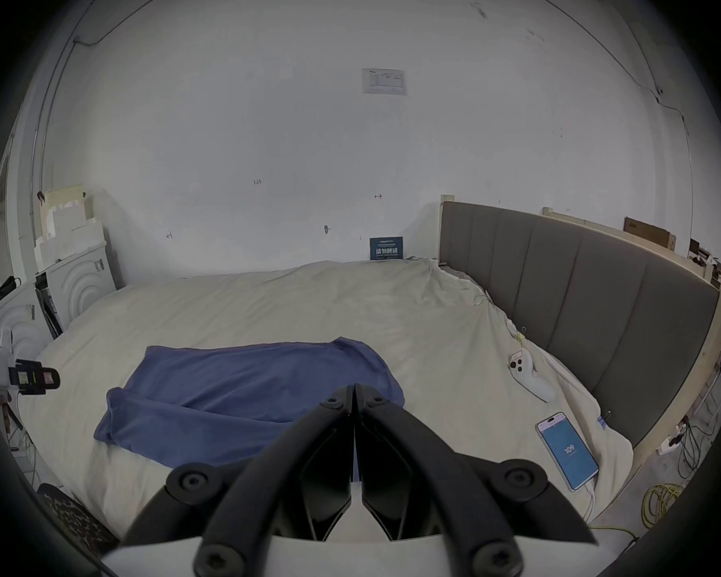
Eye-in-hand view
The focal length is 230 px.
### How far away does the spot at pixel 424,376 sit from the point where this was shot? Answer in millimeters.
Roughly 426 mm from the viewpoint.

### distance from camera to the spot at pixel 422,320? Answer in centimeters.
About 60.4 cm.

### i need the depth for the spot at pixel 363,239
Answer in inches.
Looks like 46.3 in.

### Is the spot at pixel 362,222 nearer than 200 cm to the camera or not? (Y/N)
Y

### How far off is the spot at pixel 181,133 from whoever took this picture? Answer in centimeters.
I'd estimate 82.4 cm.

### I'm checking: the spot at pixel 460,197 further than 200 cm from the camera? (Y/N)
N

